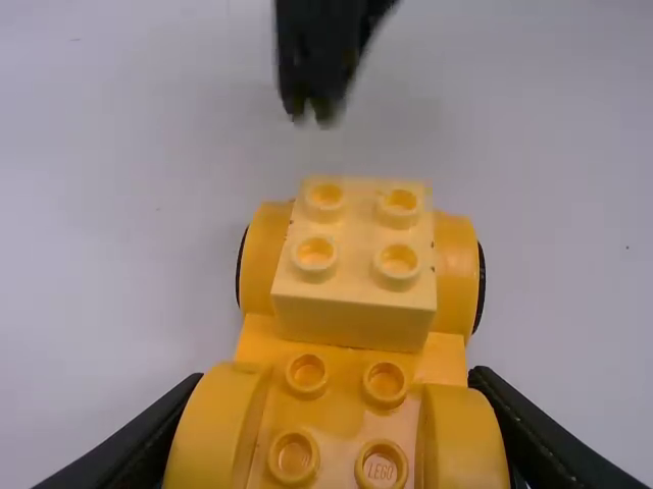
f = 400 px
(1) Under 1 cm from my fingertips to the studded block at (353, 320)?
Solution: no
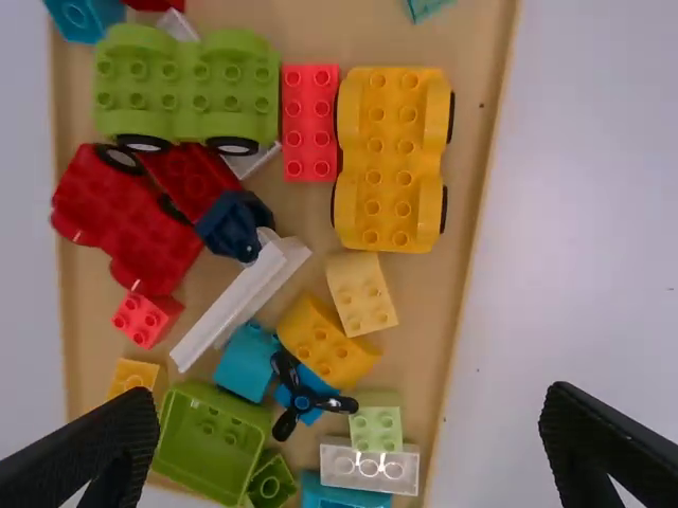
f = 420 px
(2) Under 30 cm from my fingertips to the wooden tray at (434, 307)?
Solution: yes
